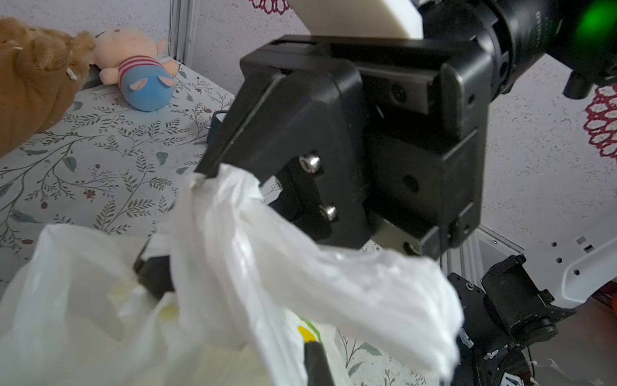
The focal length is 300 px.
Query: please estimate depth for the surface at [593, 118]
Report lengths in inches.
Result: Its depth is about 21.6 in.
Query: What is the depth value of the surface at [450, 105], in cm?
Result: It's about 8.0 cm away.
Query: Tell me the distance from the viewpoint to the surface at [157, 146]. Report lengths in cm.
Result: It's 48.9 cm away.
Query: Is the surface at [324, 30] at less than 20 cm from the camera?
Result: Yes
